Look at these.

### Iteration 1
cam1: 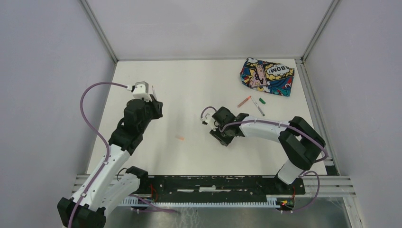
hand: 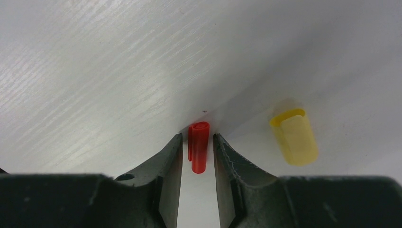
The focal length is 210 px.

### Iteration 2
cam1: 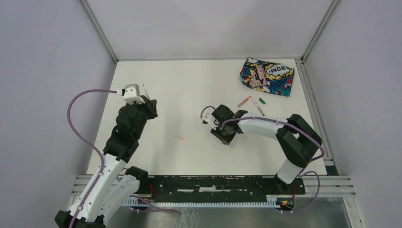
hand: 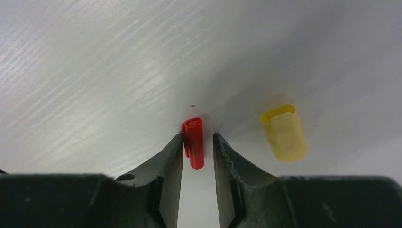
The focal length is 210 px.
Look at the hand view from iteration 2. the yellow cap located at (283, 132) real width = 2.3 centimetres
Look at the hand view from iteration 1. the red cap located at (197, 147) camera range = 14.6 centimetres
